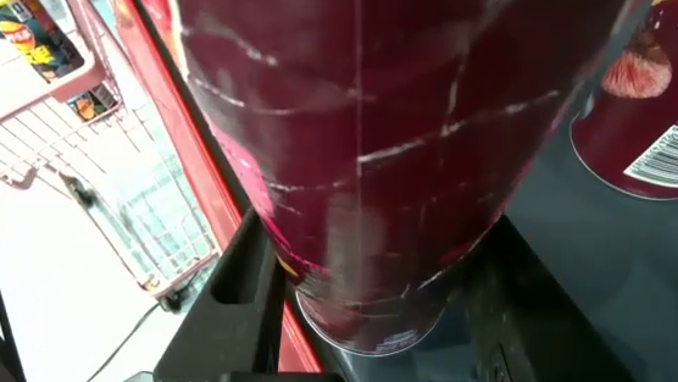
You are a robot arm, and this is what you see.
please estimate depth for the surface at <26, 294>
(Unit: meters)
1.174 m
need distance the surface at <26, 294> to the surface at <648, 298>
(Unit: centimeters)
148.5 cm
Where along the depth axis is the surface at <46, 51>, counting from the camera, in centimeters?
60.2 cm
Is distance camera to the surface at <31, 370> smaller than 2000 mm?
Yes
